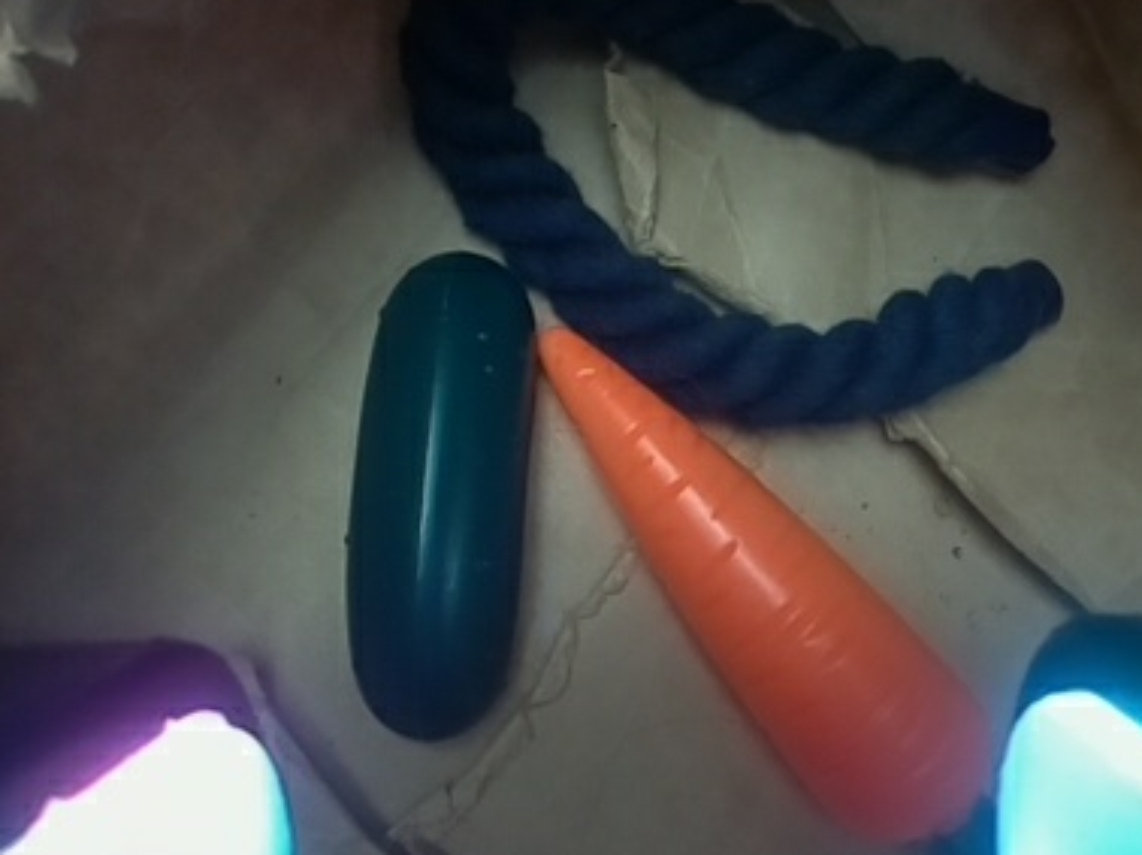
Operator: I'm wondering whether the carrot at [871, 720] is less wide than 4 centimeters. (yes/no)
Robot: yes
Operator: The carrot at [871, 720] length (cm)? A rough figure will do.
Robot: 9
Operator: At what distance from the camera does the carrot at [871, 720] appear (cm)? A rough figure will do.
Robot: 15
